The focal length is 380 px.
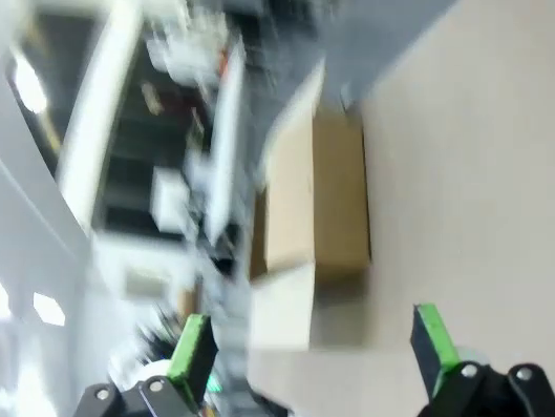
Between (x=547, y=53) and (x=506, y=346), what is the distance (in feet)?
1.07

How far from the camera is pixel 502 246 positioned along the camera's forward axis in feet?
1.25

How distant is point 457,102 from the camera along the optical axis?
1.608 feet

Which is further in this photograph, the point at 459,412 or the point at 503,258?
the point at 503,258

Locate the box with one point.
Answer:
(316, 200)

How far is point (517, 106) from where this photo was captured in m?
0.37

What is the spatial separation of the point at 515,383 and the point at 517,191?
355mm

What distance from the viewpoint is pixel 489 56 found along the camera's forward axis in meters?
0.43

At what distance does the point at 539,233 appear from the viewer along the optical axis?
1.070 ft

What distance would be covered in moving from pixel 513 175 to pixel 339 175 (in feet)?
1.12

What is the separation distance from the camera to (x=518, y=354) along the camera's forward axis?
1.060 ft

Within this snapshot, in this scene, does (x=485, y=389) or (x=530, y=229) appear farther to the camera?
(x=530, y=229)

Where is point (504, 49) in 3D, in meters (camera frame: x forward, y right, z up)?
(0.395, 0.284, 0.201)

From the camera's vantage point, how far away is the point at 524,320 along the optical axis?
0.33 metres

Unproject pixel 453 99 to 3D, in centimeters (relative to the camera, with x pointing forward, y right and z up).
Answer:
(50.0, 25.5, 15.9)

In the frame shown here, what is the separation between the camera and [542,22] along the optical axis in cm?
32.6

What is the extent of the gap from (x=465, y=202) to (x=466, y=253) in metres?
0.07
